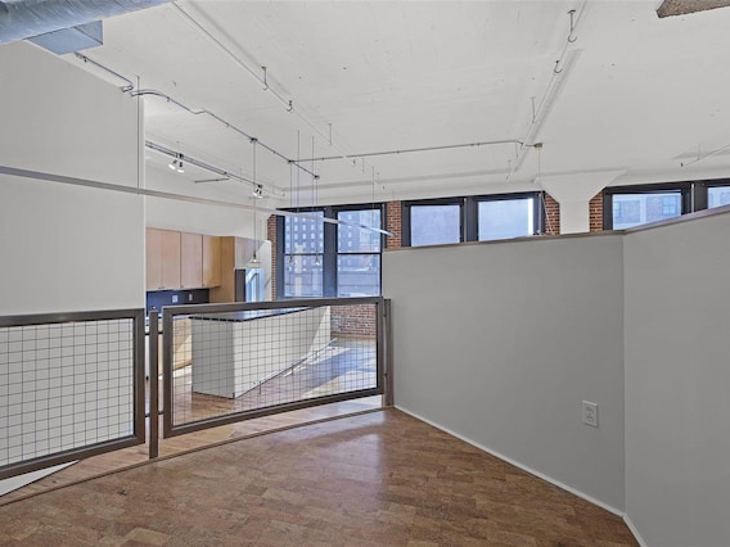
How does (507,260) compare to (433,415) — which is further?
(433,415)

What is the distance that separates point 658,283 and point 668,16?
187 cm

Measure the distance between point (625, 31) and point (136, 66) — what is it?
11.9 feet

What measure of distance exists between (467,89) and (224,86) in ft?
7.33

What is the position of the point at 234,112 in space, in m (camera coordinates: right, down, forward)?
(-1.38, -1.70, 4.10)

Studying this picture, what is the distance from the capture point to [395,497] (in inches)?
81.7

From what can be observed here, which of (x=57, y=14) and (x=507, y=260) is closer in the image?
(x=57, y=14)

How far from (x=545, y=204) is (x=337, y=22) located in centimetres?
601

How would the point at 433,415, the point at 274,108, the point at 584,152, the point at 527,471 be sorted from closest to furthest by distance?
the point at 527,471 → the point at 433,415 → the point at 274,108 → the point at 584,152

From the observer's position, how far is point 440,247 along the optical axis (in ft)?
10.0

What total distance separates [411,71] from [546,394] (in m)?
2.69

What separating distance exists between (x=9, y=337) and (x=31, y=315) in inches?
16.3

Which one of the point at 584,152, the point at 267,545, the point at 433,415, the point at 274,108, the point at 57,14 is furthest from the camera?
the point at 584,152

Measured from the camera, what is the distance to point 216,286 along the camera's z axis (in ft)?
23.3

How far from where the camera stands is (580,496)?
6.87ft

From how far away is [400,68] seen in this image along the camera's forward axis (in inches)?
129

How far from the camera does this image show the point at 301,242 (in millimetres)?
9006

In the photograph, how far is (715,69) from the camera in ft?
11.0

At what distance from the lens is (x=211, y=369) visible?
12.9ft

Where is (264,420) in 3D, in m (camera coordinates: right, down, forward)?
(-0.85, 1.24, 3.28)

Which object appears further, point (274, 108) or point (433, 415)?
point (274, 108)

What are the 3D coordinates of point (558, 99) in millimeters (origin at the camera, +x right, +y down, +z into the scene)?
(1805, -1631, 3756)

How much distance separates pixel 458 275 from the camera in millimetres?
2893
